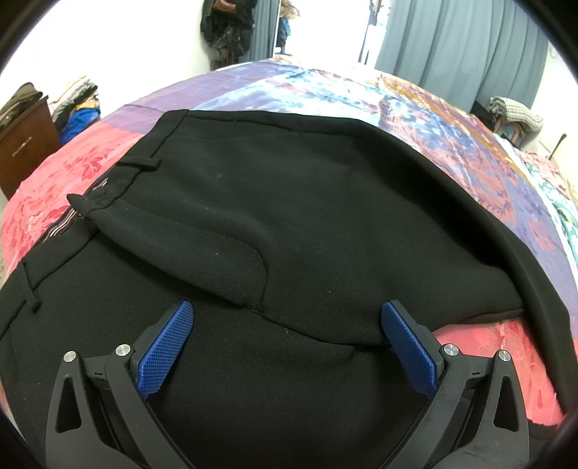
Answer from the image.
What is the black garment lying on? It is lying on a bed with a colourful patterned cover.
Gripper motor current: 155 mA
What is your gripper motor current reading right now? 155 mA.
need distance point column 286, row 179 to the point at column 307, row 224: I get 1.8 inches.
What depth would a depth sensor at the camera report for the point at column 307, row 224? Looks like 5.4 inches.
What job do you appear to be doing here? Handling or folding clothing on a bed.
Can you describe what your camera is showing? A large piece of black clothing is spread over a bed with a colourful patterned cover, with your two gripper fingers in front, curtains behind and a pile of folded fabric off to the left.
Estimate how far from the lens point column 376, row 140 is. About 6.9 inches.
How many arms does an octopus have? An octopus has eight arms.
